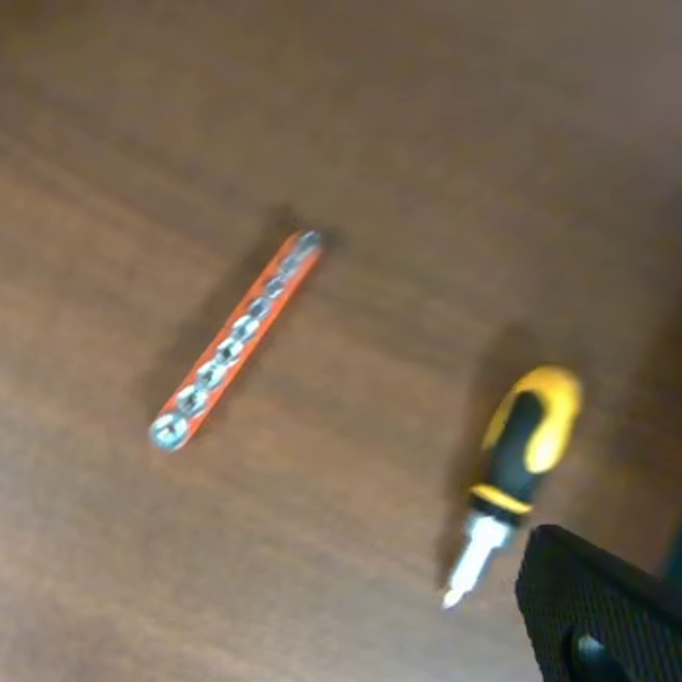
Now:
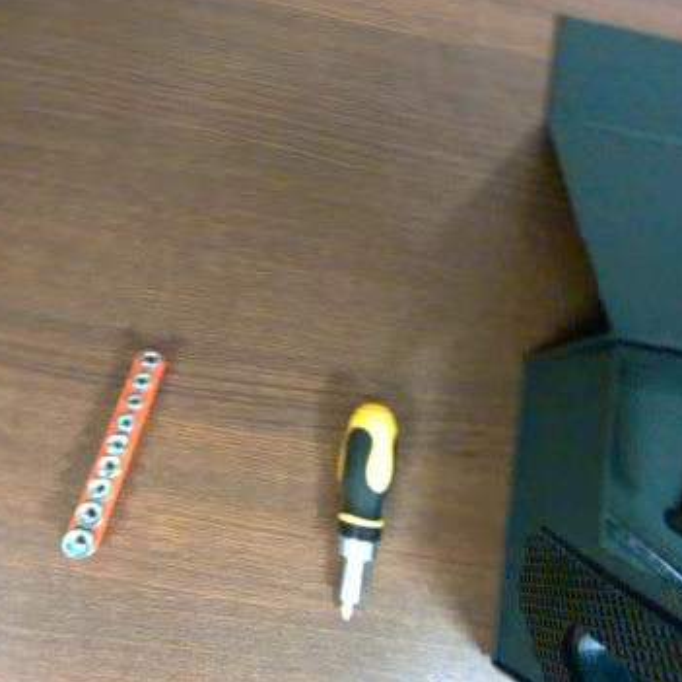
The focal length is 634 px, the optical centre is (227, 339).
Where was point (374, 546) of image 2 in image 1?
[509, 533]
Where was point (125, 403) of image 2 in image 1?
[260, 289]
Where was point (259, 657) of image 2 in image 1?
[335, 621]
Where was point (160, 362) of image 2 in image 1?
[315, 252]
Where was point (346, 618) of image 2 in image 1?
[448, 606]
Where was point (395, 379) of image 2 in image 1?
[582, 351]
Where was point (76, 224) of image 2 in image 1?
[254, 67]
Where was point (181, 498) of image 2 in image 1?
[295, 417]
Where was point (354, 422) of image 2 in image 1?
[524, 386]
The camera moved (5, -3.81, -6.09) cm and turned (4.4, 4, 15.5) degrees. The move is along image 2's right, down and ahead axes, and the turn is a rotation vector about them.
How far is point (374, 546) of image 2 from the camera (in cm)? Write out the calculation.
In image 1: (509, 533)
Lens distortion: small
Without the rotation = (509, 533) rotated by (-4.4, -4, -15.5) degrees = (511, 503)
Shift in x = 511 - 374 = 137 px
Pixels from centre = 511 - 227 = 284 px
Depth = (focal length * move right - pixels from centre * move ahead) / shift = (634 * 5 - 284 * (-6.09)) / 137 = (3170 - (-1729.56)) / 137 = 4899.56 / 137 = 35.8 cm
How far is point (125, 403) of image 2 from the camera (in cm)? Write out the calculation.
In image 1: (260, 289)
Lens distortion: small
Without the rotation = (260, 289) rotated by (-4.4, -4, -15.5) degrees = (208, 336)
Shift in x = 208 - 125 = 83 px
Pixels from centre = 208 - 227 = -19 px
Depth = (focal length * move right - pixels from centre * move ahead) / shift = (634 * 5 - (-19) * (-6.09)) / 83 = (3170 - 115.71) / 83 = 3054.29 / 83 = 36.8 cm
